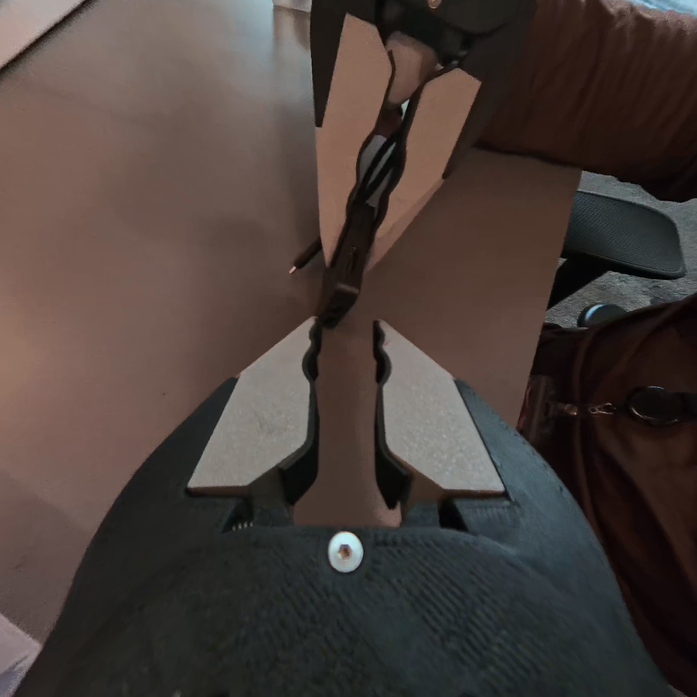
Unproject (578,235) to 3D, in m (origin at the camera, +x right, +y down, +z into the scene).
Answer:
(0.258, -0.127, 0.327)

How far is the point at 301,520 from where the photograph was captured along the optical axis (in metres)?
0.168

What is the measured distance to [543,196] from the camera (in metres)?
0.256

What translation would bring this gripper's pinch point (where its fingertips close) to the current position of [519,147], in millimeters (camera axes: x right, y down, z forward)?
(148, -159, 101)

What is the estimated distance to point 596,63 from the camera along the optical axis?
212 mm

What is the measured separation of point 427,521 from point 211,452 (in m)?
0.051

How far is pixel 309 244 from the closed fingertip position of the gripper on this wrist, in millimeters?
93

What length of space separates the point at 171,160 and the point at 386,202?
0.181 metres

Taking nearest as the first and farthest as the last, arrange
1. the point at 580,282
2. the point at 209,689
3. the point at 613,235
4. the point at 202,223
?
the point at 209,689, the point at 202,223, the point at 613,235, the point at 580,282

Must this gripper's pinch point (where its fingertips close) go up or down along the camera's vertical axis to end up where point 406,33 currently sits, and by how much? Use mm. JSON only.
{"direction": "up", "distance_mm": 129}

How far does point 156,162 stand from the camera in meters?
0.219

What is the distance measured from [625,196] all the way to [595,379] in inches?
64.06

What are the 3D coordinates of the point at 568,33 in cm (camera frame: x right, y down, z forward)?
(15.2, -21.8, 20.2)

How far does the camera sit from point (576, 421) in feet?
0.860

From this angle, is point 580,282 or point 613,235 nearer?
point 613,235

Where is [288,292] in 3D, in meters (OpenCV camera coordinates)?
(-0.042, -0.039, 0.204)

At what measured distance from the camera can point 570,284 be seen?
0.431 m

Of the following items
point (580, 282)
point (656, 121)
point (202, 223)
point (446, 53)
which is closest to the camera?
point (446, 53)

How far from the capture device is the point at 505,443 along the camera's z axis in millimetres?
73

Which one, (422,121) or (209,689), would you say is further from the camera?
(422,121)

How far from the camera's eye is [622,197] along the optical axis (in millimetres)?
1317

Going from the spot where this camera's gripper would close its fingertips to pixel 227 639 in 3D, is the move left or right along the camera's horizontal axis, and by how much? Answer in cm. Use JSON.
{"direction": "left", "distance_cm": 1.7}

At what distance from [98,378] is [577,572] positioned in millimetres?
227

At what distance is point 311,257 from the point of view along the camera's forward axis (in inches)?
7.97

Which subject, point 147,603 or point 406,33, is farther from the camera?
point 406,33

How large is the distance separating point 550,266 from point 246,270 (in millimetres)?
238

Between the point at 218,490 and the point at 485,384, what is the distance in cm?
18.7
